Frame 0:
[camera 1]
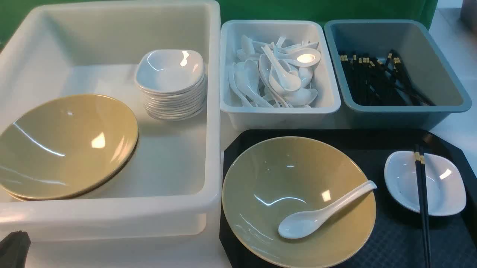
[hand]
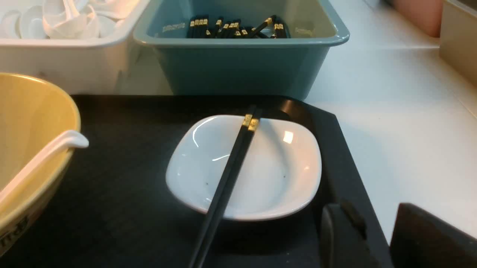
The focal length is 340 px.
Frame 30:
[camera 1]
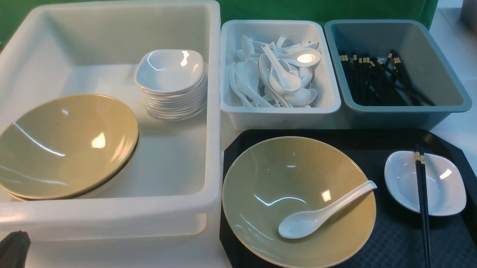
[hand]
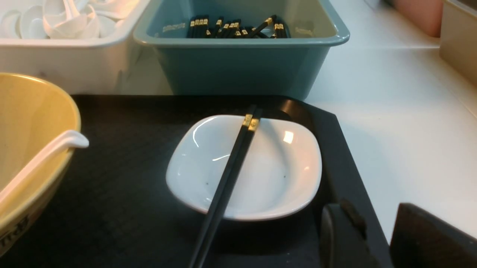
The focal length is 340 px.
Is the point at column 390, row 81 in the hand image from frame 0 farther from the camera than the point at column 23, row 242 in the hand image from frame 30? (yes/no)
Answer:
yes
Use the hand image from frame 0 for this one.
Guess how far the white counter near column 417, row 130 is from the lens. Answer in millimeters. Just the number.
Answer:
366
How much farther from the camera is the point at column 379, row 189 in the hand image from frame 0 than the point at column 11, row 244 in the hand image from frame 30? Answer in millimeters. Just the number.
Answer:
100
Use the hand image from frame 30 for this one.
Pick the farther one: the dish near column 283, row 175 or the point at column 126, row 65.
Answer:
point at column 126, row 65
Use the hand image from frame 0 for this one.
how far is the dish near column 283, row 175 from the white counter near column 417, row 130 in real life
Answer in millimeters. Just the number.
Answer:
170
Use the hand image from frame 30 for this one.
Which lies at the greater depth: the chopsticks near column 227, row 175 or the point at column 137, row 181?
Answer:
point at column 137, row 181
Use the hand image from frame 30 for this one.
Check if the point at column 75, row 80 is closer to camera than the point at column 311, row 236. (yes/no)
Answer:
no
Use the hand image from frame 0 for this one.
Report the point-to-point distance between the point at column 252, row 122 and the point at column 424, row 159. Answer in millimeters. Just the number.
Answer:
172
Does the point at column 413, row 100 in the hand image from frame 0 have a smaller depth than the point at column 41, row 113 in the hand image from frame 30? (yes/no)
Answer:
no
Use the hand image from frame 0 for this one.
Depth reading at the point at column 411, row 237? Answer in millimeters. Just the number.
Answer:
99
